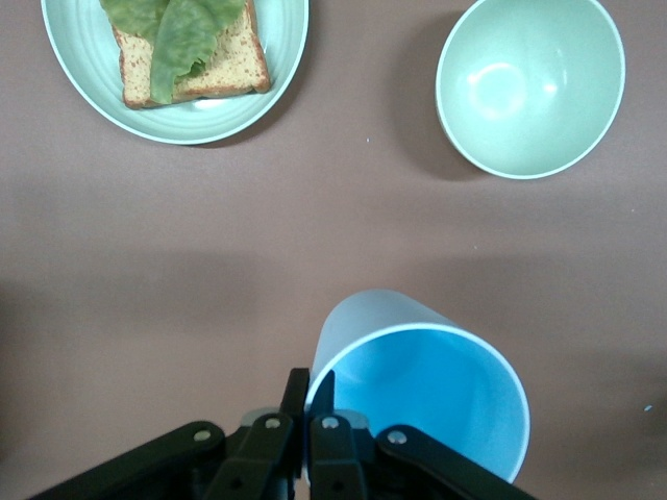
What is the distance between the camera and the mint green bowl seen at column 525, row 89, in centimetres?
32.9cm.
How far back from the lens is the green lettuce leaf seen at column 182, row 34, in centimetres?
28.8cm.
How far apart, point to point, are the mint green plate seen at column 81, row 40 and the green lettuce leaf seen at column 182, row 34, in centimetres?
9.7cm.
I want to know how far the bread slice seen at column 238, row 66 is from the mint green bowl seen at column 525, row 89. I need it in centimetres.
23.2cm.
